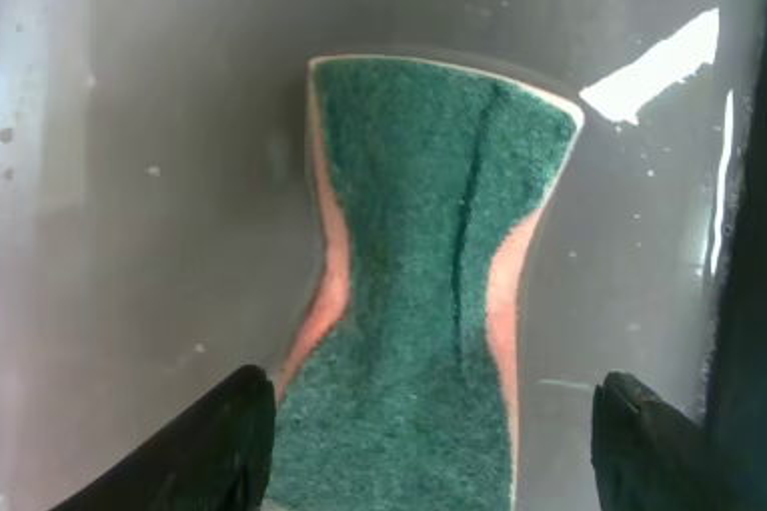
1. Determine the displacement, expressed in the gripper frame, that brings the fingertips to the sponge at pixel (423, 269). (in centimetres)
Left by 0.1 cm, up by 1.0 cm, forward by 1.9 cm.
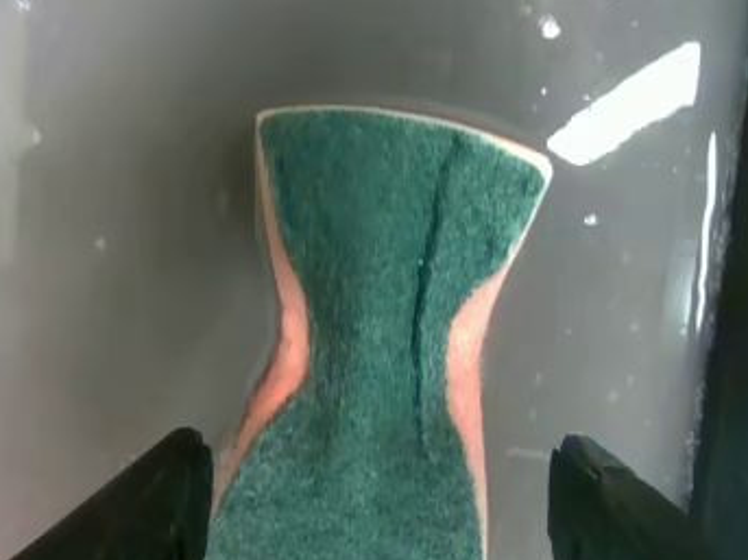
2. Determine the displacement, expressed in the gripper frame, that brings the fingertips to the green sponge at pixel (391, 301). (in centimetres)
Right by 0.2 cm, up by 1.5 cm, forward by 1.7 cm.
